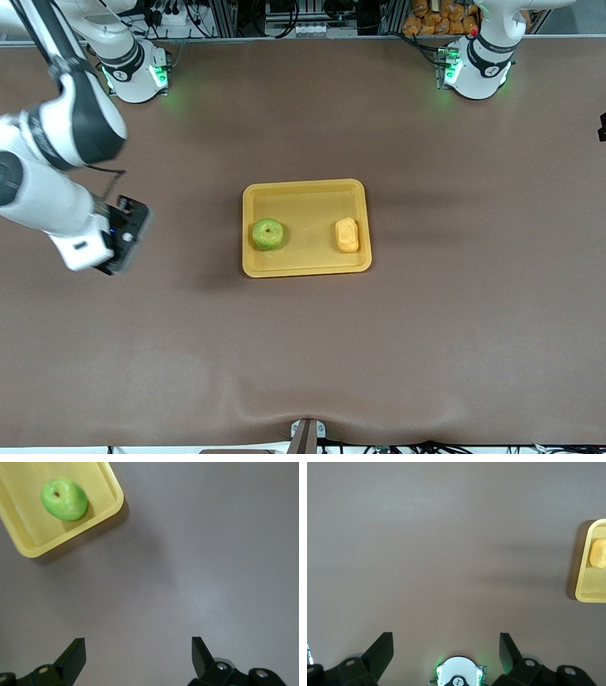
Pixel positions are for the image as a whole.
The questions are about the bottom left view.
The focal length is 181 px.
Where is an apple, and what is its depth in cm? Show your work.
Pixel: (64, 498)
Edge pixels: (50, 513), (78, 485)
Span in pixels = sqrt((78 - 50)**2 + (513 - 485)**2) = 40 px
True span ~ 7.4 cm
Depth = focal length * true span / span in pixels = 181 * 7.4 / 40 = 33.5 cm
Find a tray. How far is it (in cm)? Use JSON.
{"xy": [74, 534], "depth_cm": 37.5}
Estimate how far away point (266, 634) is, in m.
0.384
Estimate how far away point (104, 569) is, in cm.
40.7
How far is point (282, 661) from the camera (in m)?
0.385
